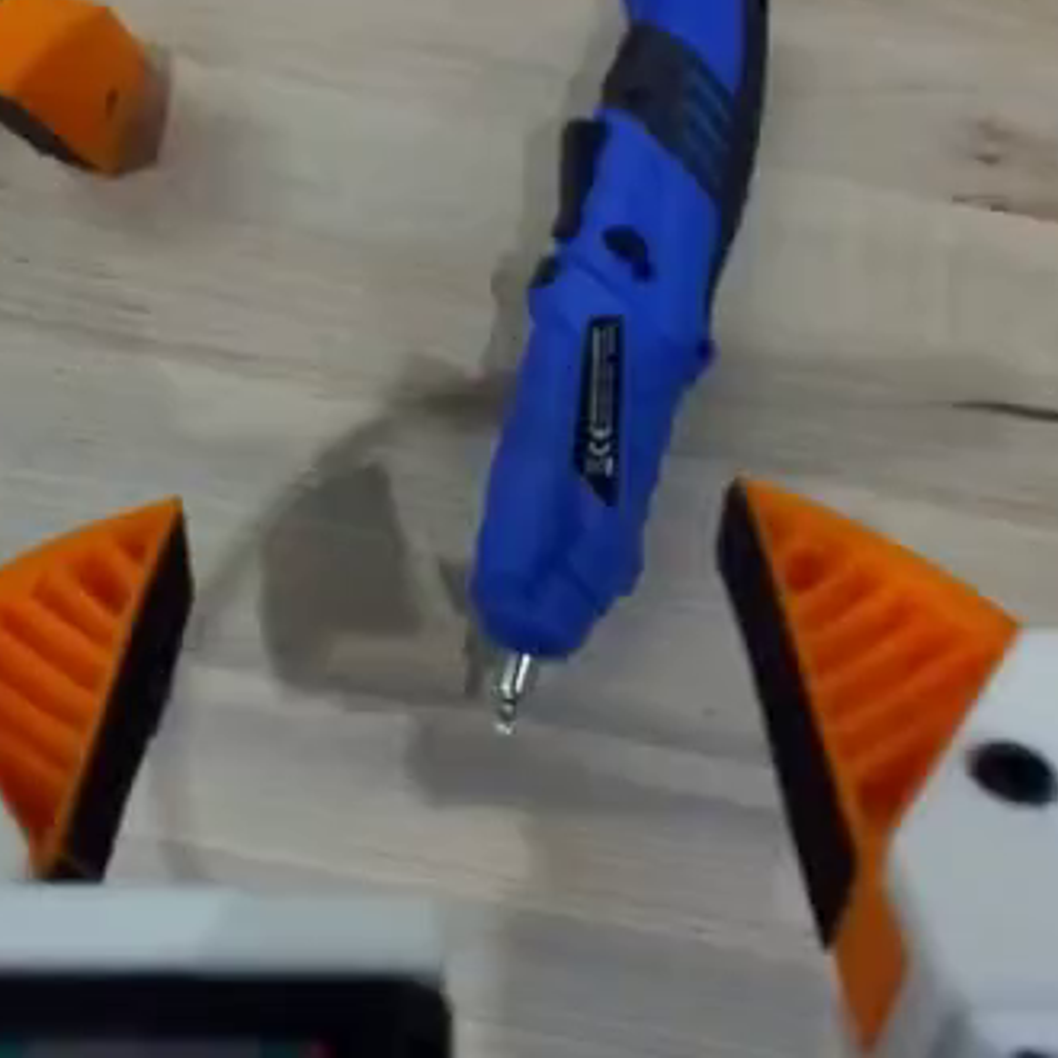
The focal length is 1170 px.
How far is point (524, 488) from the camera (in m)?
0.32
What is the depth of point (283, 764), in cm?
36.3
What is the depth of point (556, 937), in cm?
36.5
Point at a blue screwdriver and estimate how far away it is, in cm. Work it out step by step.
Location: (658, 158)
Opposite edges: (532, 321), (708, 359)
Size in the image = √((708 − 532)² + (359 − 321)²) = 180 px
Actual size ≈ 5.1 cm
Distance = focal length × actual size ÷ size in the image = 1170 × 5.1 ÷ 180 = 33.1 cm
